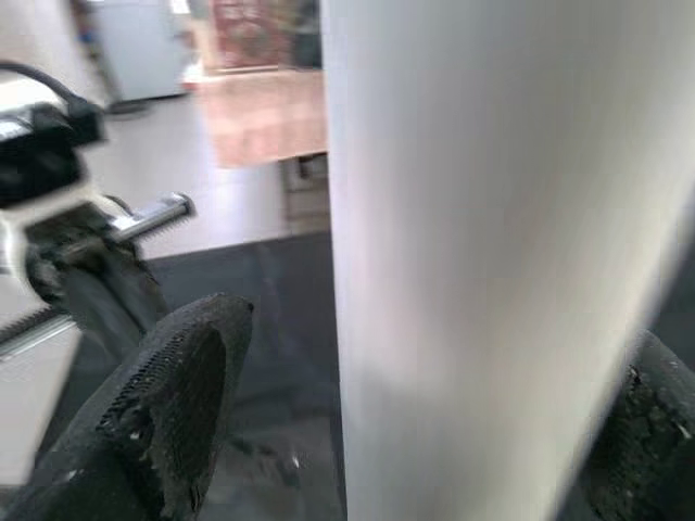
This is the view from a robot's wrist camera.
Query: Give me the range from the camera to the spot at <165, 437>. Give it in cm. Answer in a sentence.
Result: The estimated depth of the spot at <165, 437> from the camera is 6.2 centimeters.
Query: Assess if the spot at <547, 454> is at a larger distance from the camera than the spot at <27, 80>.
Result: No.
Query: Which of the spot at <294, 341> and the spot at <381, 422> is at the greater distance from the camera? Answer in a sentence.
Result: In this photo, of the spot at <294, 341> and the spot at <381, 422>, the more distant one is the spot at <294, 341>.
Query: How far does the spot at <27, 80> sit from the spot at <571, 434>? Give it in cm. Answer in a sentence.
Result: As the crow flies, the spot at <571, 434> to the spot at <27, 80> is 24.0 centimeters.
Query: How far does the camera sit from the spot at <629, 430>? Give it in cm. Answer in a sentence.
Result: In camera coordinates, the spot at <629, 430> has a depth of 6.5 centimeters.
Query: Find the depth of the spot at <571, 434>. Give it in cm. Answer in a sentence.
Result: From the lens, the spot at <571, 434> is about 6.8 centimeters away.
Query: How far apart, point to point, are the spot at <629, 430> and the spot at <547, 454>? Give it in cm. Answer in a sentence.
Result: In the real scene, the spot at <629, 430> and the spot at <547, 454> are separated by 1.2 centimeters, point to point.
